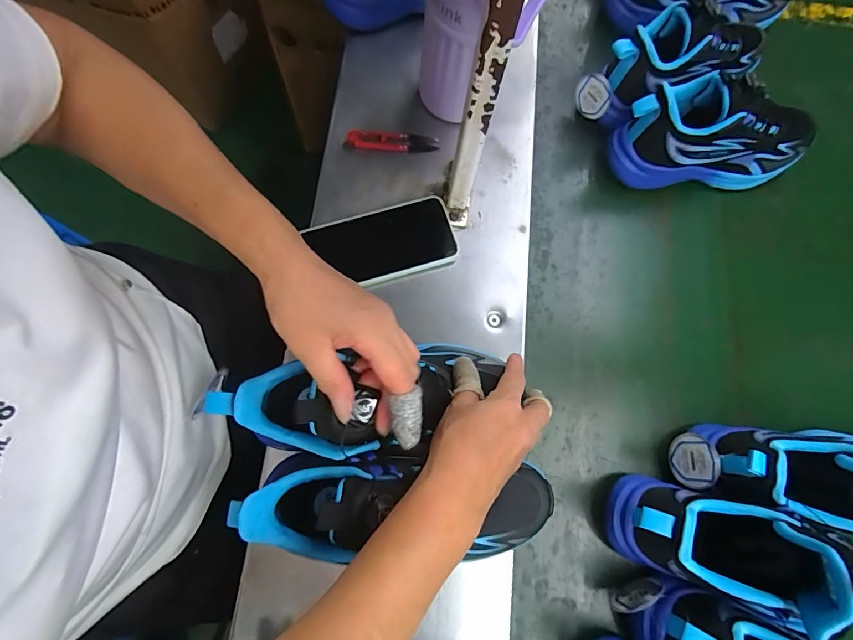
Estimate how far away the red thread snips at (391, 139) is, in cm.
47.9
